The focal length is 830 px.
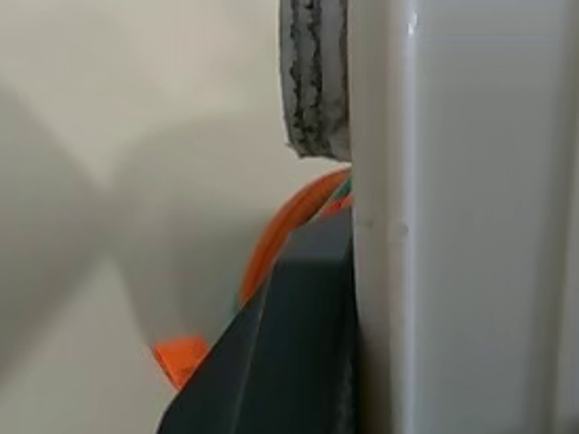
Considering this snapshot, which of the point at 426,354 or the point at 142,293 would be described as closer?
the point at 426,354

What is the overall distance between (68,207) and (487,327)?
0.24m

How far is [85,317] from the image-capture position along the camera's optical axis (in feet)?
0.86

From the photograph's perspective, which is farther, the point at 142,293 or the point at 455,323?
the point at 142,293

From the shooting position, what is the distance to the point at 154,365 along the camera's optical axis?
0.863ft

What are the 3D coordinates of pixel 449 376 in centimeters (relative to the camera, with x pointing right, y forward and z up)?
(1.3, 6.6, -1.3)

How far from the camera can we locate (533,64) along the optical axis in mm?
62

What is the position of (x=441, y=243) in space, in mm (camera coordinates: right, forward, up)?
(12, 64, -2)

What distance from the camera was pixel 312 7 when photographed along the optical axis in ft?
0.25

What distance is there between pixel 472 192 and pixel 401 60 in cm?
1.2

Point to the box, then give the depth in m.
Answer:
[508,196], 0.063 m

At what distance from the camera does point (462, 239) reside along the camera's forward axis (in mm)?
64

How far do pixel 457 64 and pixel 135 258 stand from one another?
0.24 metres

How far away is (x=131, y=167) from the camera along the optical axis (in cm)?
31.7

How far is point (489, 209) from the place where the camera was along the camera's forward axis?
63 mm

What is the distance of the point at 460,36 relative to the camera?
0.06 meters

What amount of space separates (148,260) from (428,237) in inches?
9.21
